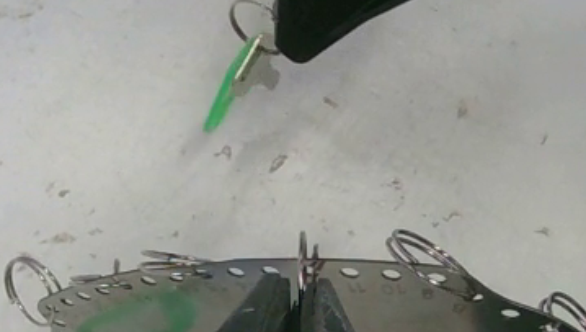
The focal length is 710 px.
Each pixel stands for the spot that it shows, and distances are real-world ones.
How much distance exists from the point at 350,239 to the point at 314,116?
6.3 centimetres

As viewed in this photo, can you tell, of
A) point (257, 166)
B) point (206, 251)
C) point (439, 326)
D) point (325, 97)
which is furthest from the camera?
point (325, 97)

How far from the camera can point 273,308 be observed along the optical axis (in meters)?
0.120

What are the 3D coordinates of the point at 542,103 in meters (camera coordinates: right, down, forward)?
(0.126, -0.031, 0.354)

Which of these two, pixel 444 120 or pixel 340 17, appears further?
pixel 444 120

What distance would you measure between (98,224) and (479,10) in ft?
0.739

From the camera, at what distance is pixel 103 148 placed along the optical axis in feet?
1.028

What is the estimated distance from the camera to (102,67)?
1.095 feet

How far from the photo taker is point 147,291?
181 millimetres

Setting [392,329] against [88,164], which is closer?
[392,329]

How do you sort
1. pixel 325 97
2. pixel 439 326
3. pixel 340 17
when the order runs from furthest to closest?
pixel 325 97
pixel 340 17
pixel 439 326

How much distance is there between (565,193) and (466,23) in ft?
0.345

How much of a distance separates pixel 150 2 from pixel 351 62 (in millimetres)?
103

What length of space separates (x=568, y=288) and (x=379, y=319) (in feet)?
0.592

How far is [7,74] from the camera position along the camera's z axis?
326 millimetres

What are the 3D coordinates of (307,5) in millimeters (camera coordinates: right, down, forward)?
(5, -47, 210)

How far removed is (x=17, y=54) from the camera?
0.332 metres

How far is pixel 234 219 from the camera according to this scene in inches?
11.96

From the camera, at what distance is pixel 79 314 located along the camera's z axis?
0.199 m

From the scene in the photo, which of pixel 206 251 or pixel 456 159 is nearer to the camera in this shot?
pixel 206 251

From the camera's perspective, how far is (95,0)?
0.352m

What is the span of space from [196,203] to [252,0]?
0.383 feet

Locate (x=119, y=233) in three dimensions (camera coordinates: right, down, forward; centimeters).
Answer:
(-7.1, 2.8, 29.5)
